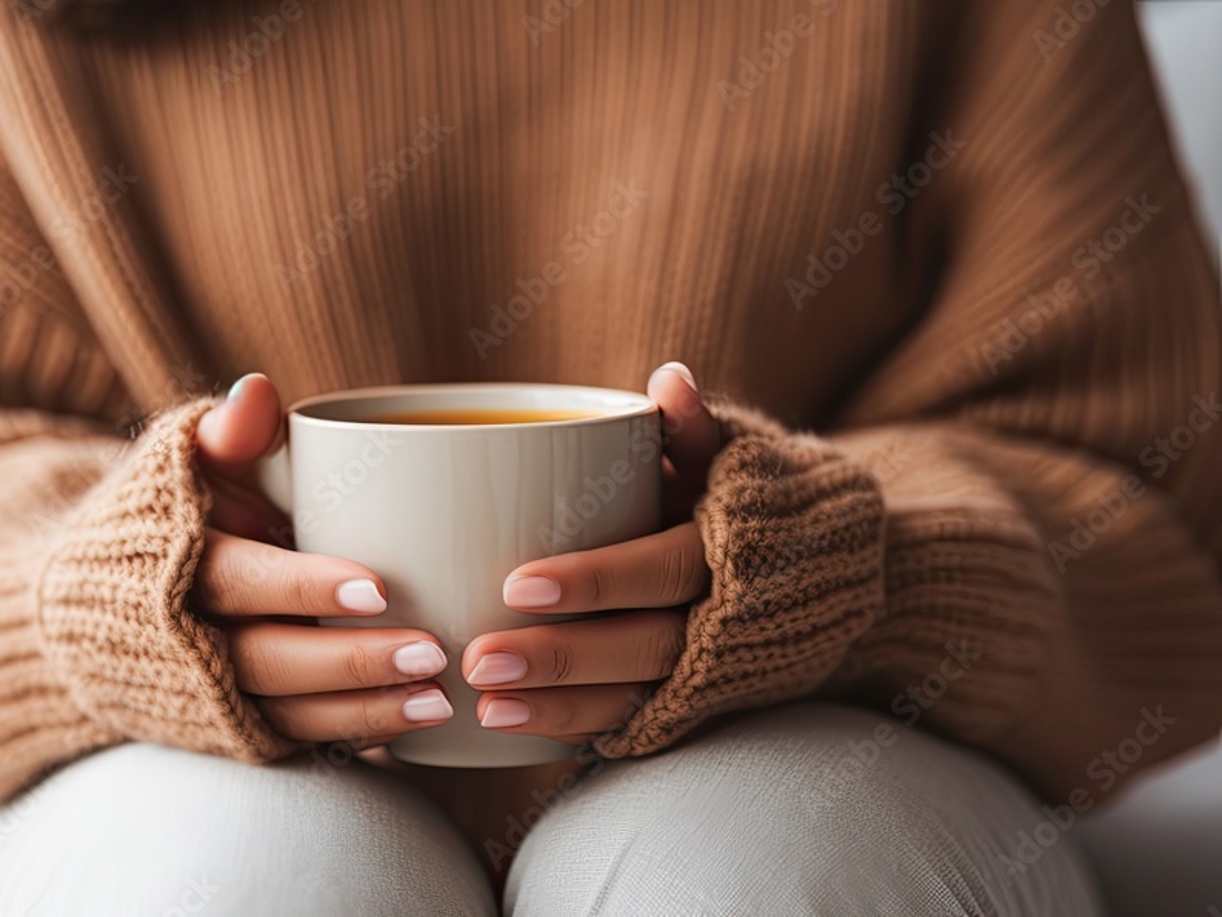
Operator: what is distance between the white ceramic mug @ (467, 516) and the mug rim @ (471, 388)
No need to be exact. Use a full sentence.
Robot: The vector from the white ceramic mug @ (467, 516) to the mug rim @ (471, 388) has a length of 7 centimeters.
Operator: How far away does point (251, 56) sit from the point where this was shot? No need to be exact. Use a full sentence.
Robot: The distance from the camera to point (251, 56) is 54 centimeters.
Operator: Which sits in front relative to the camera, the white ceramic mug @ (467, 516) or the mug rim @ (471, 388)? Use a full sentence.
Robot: Out of the white ceramic mug @ (467, 516) and the mug rim @ (471, 388), closest to the camera is the white ceramic mug.
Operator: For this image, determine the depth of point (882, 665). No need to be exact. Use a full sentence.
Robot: From where the picture was taken, point (882, 665) is about 45 centimeters away.
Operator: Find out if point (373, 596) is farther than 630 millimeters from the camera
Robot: No
